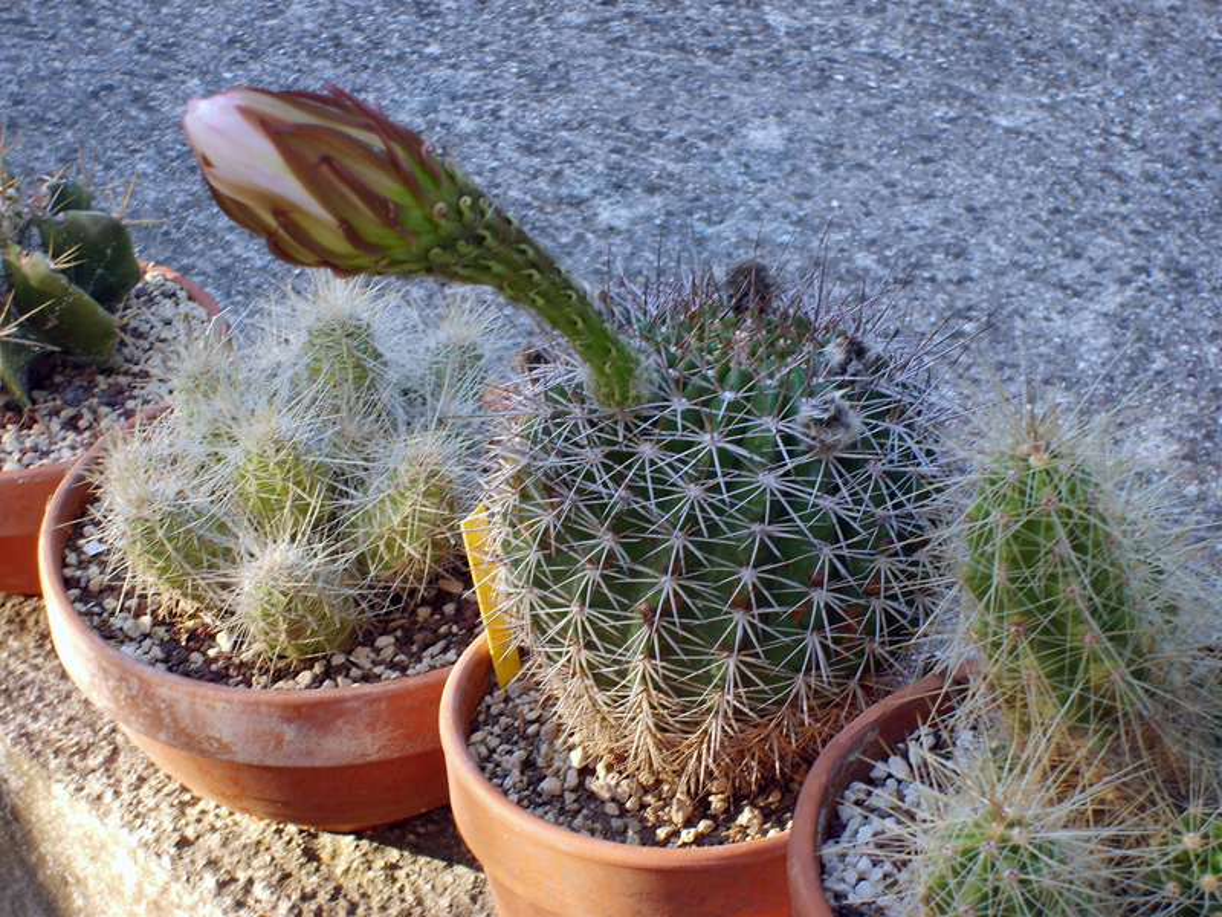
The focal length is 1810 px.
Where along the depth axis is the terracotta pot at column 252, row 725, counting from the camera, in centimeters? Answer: 63.2 cm.
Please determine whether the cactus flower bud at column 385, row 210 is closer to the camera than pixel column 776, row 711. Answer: Yes.
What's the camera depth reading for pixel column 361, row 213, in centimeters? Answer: 42.1 cm.
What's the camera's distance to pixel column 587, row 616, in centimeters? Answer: 55.4 cm.
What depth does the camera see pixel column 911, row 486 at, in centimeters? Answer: 55.0 cm.
